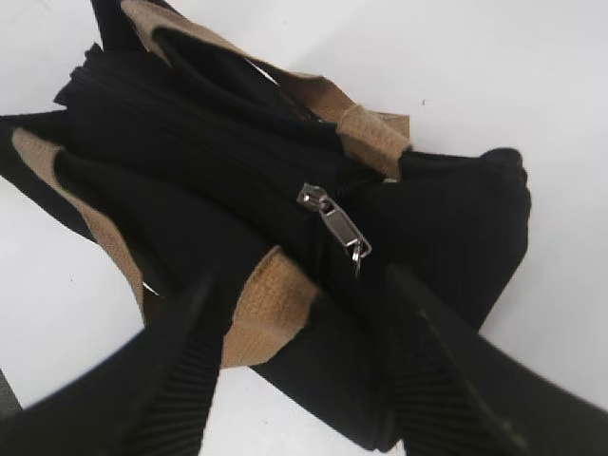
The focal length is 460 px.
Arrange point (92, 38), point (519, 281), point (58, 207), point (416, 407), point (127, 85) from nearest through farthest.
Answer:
point (416, 407), point (127, 85), point (58, 207), point (519, 281), point (92, 38)

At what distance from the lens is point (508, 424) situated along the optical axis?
6.0 cm

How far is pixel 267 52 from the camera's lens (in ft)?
1.332

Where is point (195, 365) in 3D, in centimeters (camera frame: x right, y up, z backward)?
(-2.2, -3.1, -9.4)

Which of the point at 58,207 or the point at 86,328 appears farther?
the point at 86,328

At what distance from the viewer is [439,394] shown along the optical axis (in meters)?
0.077

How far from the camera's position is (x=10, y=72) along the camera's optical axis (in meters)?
0.479

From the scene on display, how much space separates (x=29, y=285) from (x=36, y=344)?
51 millimetres

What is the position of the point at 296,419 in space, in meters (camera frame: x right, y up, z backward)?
(-0.006, -0.142, -0.319)

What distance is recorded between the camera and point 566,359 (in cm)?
29.5

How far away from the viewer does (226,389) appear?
336mm

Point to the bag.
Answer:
(190, 142)

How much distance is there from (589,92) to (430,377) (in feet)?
1.080

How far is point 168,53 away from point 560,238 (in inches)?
10.67

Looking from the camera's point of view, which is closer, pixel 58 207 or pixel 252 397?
pixel 58 207

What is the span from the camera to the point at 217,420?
33.1cm

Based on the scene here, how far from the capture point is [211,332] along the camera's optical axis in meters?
0.105

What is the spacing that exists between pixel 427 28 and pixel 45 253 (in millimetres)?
373
